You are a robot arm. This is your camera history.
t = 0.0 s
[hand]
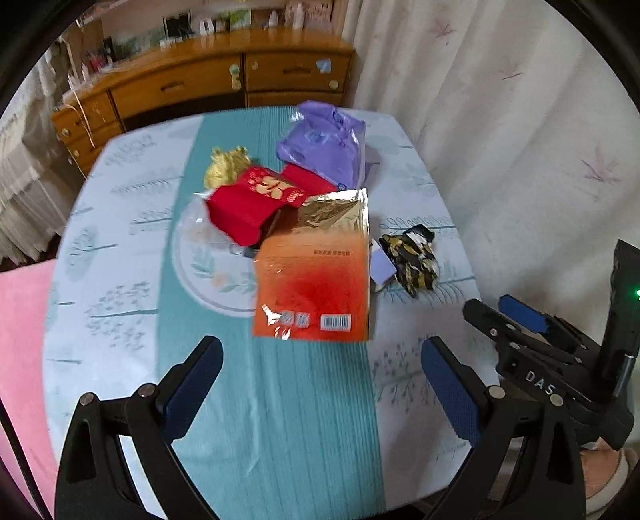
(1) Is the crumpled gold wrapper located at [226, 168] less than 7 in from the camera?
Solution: no
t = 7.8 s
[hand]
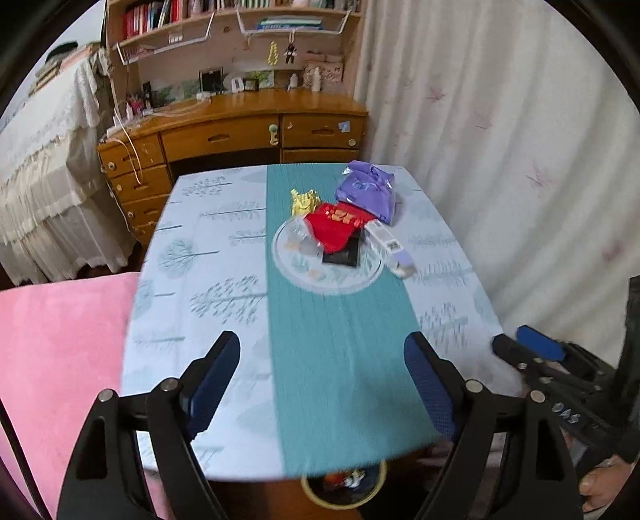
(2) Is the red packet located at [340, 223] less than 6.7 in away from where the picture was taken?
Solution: no
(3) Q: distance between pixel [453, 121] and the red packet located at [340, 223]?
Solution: around 15.6 in
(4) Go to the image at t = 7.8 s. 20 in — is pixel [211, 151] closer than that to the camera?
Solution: no
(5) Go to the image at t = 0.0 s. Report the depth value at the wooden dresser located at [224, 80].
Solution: around 22.4 in
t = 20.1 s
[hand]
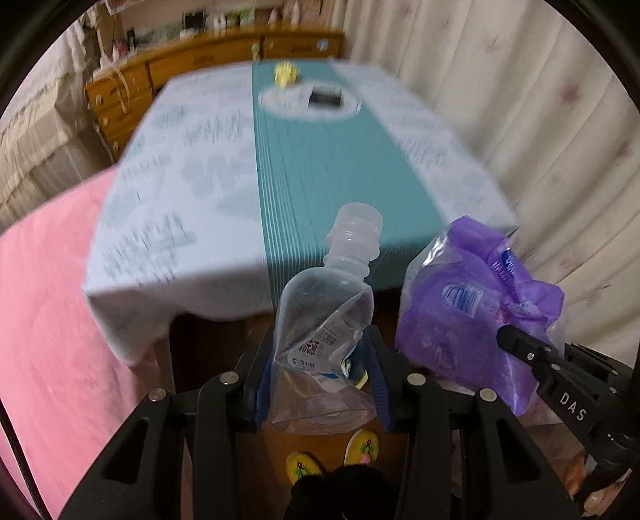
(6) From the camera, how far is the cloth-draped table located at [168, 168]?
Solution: around 11.4 in
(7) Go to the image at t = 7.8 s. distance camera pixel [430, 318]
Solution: around 14.7 in
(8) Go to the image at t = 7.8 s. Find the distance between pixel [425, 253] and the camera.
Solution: around 18.1 in
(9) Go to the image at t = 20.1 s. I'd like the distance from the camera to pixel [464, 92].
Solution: around 14.2 in
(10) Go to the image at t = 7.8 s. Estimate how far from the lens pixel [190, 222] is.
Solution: around 18.1 in
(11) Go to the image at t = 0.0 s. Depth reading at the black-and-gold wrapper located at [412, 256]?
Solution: around 9.6 in
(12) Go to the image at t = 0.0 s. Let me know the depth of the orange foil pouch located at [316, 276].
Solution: around 9.2 in
